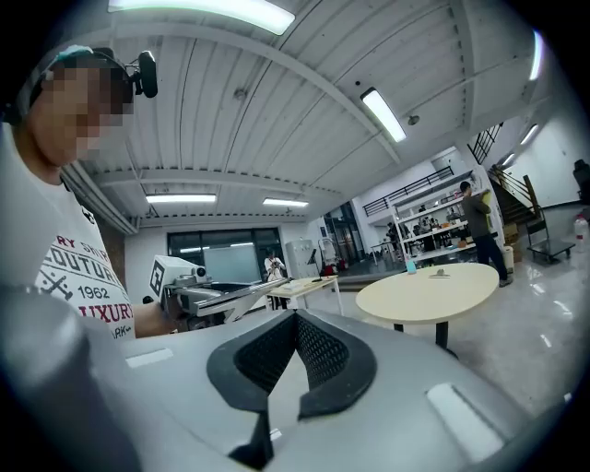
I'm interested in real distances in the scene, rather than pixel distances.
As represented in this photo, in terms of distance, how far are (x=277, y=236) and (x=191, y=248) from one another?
2660 mm

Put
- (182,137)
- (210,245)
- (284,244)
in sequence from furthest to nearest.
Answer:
(284,244)
(210,245)
(182,137)

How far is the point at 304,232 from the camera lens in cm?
512.6

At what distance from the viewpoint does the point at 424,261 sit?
233.8 centimetres

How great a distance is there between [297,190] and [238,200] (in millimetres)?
1400

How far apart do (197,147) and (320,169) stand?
214.9 centimetres

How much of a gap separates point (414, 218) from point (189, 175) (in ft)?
12.994

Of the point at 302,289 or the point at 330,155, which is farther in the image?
the point at 330,155

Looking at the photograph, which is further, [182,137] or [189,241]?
[189,241]

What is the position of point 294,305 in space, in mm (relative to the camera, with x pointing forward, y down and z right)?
(1644, 873, -21)

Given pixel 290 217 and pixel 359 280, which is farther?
pixel 290 217

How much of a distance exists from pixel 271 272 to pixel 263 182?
1.692m

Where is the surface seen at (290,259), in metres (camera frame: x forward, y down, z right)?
(4.337, 0.733, -0.168)

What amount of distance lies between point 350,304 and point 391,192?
701.2cm

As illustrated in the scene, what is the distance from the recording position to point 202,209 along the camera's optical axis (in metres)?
3.002

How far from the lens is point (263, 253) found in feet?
14.192

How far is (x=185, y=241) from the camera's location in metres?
3.188

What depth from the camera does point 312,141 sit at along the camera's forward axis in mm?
1885

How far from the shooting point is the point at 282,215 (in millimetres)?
4697

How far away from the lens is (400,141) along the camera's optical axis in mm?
1969

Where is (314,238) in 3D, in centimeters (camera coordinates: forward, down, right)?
(532.3, 7.9, 71.8)

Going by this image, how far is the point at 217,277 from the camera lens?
3.399m

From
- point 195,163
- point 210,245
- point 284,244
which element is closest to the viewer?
point 195,163
